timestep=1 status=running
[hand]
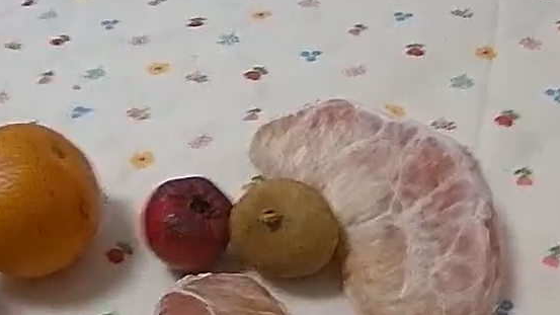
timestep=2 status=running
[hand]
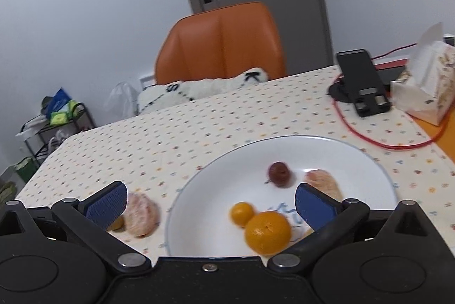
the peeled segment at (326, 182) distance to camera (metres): 0.235
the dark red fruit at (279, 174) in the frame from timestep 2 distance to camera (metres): 0.266
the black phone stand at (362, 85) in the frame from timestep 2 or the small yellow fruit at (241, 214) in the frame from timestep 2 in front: small yellow fruit
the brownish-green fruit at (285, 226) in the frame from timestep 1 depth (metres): 0.183
